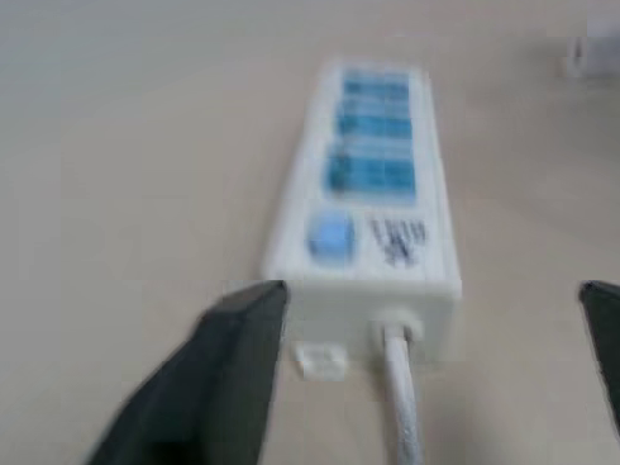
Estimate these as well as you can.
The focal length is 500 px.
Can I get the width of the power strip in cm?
Approx. 6.0 centimeters

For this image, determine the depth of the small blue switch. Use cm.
Approx. 15.5 centimeters

